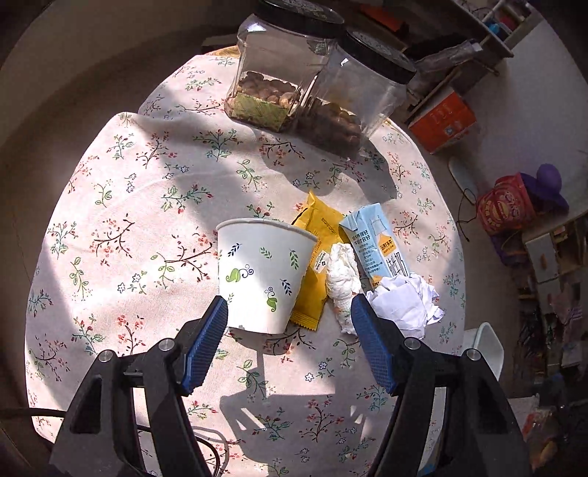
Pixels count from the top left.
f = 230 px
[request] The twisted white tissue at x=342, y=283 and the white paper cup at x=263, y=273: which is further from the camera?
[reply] twisted white tissue
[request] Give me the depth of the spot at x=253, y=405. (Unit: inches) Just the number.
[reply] 6.8
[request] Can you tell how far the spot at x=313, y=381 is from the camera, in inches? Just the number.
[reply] 7.8
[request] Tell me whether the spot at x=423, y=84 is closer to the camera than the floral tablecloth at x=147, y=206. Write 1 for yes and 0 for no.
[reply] 0
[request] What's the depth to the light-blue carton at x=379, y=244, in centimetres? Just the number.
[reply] 22.0
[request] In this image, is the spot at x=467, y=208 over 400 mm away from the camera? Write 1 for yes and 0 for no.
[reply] 1
